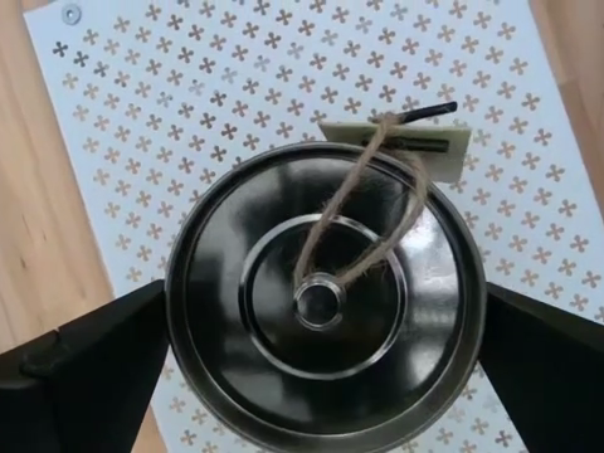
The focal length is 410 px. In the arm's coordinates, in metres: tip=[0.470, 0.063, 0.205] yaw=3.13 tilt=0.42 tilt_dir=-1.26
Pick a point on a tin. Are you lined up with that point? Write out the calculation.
Tin: at (320, 302)
Where the gripper would land: (323, 301)
Error right in the image ≈ 0.001 m
Error up in the image ≈ 0.002 m
Image right, in the arm's axes = (cos(yaw), sin(yaw)) = (cos(3.13), sin(3.13)) = (-1.000, 0.012)
Image up, in the arm's axes = (-sin(yaw), cos(yaw)) = (-0.012, -1.000)
Move = error right × image right + error up × image up = 0.001 × (-1.000, 0.012) + 0.002 × (-0.012, -1.000) = (-0.001, -0.002) m
Target = tip + move = (0.470, 0.063) + (-0.001, -0.002) = (0.469, 0.061) m
Length of the move = √((-0.001)² + (-0.002)²) = 0.002 m
Lined up (within 0.02 m)? 0.002 < 0.02, so yes
